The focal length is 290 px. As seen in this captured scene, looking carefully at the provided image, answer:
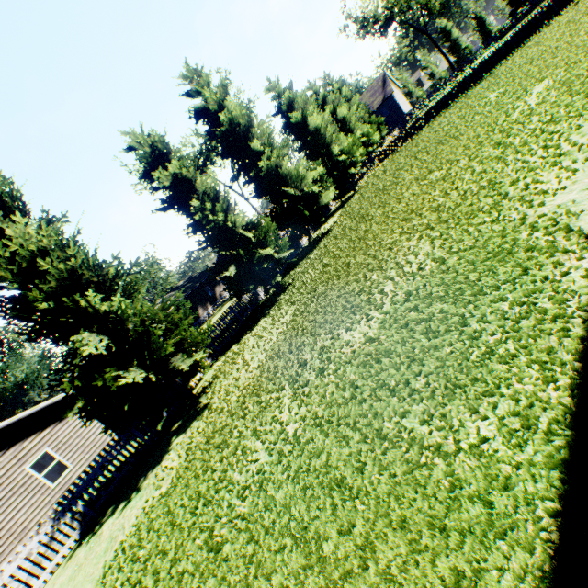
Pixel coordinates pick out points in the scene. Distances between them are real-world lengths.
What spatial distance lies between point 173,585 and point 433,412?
15.0 ft

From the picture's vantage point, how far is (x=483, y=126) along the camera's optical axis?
11.7 m

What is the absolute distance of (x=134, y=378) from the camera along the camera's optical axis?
29.2 ft

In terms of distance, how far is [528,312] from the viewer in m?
3.52

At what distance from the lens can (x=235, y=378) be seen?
10.1 metres

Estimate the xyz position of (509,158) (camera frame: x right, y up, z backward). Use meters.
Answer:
(5.55, 3.49, -7.57)

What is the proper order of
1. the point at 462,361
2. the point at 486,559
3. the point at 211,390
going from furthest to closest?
the point at 211,390, the point at 462,361, the point at 486,559

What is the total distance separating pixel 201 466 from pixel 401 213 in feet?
32.4

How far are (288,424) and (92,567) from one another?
6.29m

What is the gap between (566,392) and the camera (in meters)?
2.58

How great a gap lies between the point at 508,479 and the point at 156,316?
954cm

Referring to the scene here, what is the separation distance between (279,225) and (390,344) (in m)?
17.7

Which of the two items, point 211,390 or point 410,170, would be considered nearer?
point 211,390

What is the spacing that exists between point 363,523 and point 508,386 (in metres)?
2.05

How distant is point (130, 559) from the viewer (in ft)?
19.0

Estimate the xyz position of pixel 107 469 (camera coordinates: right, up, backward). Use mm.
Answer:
(-6359, -5953, -10000)

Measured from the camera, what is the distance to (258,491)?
183 inches

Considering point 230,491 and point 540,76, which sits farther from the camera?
point 540,76

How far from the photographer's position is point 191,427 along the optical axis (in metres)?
9.39

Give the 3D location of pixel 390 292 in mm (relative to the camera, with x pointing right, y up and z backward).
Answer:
(2131, 30, -6465)

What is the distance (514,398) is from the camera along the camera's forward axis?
2873 mm

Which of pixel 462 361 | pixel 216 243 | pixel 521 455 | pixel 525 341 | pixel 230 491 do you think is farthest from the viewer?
pixel 216 243
